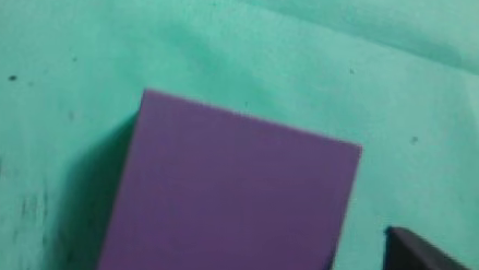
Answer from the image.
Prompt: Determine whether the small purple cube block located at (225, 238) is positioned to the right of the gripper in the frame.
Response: Yes.

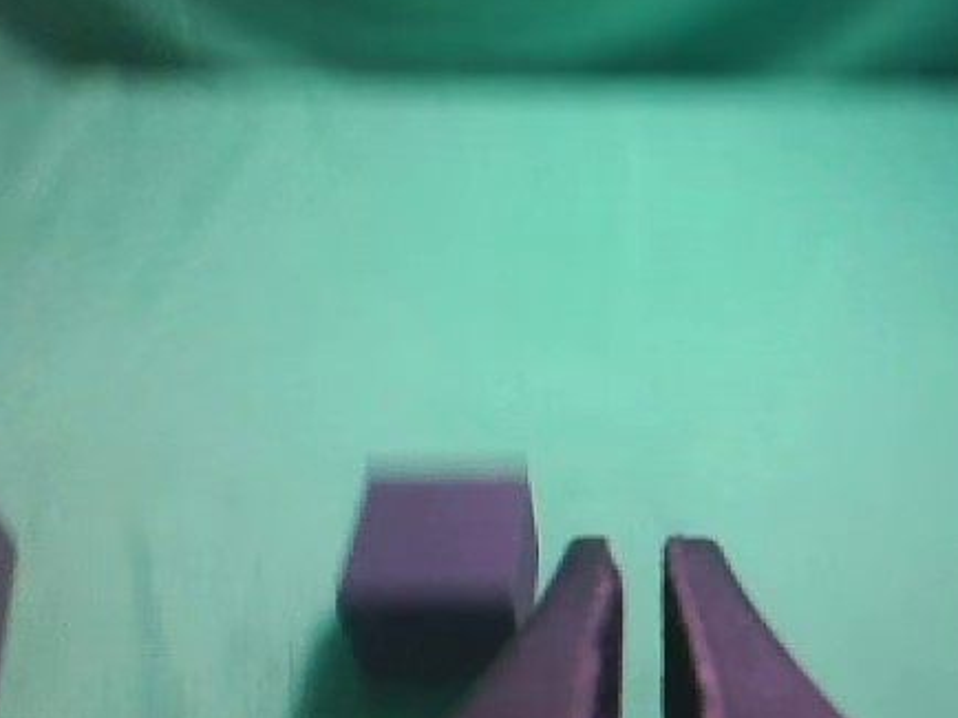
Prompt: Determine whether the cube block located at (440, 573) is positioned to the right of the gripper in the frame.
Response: No.

